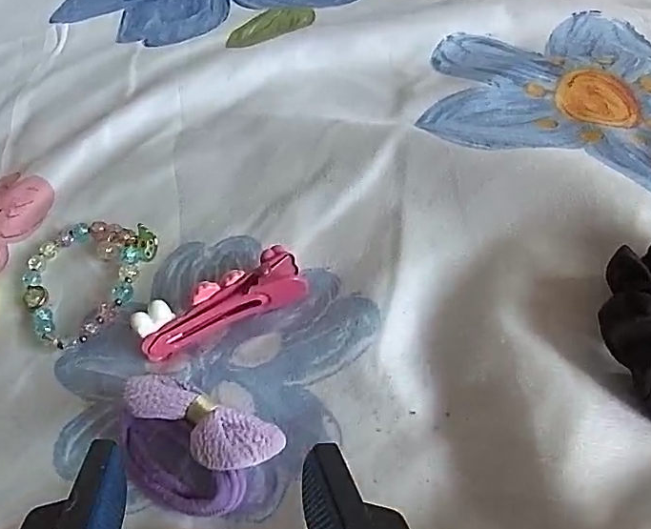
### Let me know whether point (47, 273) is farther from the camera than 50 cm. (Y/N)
N

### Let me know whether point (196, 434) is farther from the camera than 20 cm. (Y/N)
N

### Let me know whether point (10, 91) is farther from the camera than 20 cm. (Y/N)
Y

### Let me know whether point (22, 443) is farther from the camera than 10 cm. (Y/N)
Y

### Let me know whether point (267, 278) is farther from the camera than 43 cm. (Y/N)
N

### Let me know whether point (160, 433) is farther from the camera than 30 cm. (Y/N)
N

